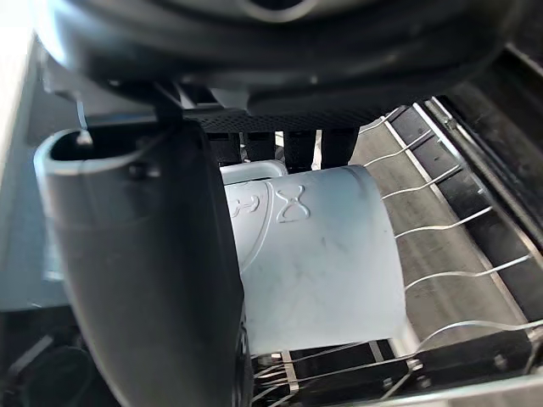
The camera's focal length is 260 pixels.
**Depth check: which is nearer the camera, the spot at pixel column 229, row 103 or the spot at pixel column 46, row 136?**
spot at pixel column 229, row 103

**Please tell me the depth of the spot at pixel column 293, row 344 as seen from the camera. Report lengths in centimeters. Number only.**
8.5

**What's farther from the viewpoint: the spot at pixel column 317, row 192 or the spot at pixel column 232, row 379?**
spot at pixel column 317, row 192

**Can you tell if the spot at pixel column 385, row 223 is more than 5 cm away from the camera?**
yes

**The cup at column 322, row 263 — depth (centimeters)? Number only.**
8.6

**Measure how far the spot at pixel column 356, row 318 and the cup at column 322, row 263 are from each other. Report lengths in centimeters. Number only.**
2.2

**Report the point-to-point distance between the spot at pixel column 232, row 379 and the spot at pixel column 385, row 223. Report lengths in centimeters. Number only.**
6.8

